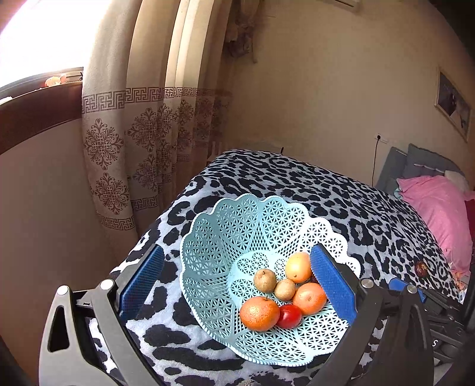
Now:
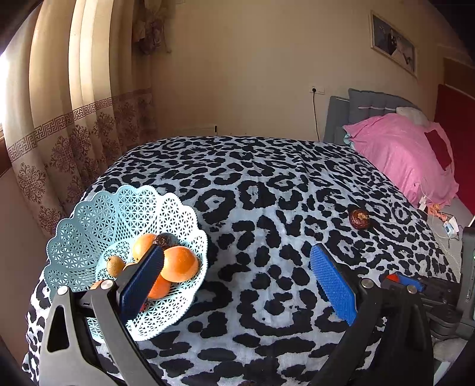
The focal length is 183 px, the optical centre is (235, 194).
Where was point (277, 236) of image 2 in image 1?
[377, 270]
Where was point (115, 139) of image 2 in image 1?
[190, 131]
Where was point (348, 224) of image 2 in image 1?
[413, 271]
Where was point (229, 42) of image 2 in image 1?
[312, 69]
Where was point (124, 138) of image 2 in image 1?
[195, 133]
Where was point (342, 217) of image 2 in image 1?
[410, 265]
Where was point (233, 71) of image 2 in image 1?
[311, 99]
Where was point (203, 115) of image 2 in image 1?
[273, 133]
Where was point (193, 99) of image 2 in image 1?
[267, 115]
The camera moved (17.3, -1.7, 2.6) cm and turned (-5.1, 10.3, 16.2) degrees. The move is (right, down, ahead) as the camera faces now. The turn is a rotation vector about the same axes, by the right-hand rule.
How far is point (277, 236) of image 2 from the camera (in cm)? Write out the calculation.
In image 1: (377, 270)
Lens distortion: too large to triangulate
Depth ~ 26.0 cm
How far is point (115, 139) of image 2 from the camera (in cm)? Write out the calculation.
In image 1: (190, 131)
Lens distortion: too large to triangulate
Depth ~ 87.7 cm
